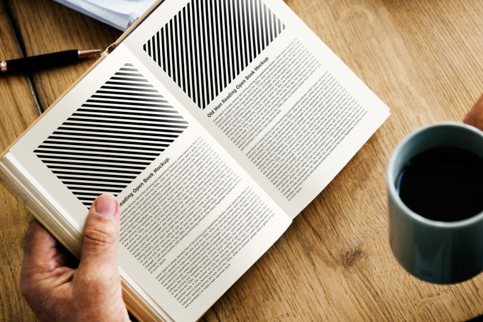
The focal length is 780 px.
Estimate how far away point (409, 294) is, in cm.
64.1
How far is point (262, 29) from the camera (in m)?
0.688
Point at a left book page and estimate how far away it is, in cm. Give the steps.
Pixel: (148, 188)
Edges: (60, 100), (236, 278)
Span in the image = √((236 − 60)² + (278 − 100)²) = 250 px
Actual span ≈ 20.9 cm
Depth = focal length × actual span ÷ span in the image = 780 × 20.9 ÷ 250 = 65.2 cm
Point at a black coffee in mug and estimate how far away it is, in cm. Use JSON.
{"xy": [447, 183], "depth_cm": 53.8}
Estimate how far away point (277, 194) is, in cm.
66.8
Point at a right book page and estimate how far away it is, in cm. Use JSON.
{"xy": [259, 78], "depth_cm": 68.4}
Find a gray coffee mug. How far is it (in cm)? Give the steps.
Pixel: (446, 237)
Edges: (435, 282), (460, 123)
Span in the image = √((460 − 435)² + (282 − 123)²) = 161 px
Actual span ≈ 10.6 cm
Depth = focal length × actual span ÷ span in the image = 780 × 10.6 ÷ 161 = 51.4 cm
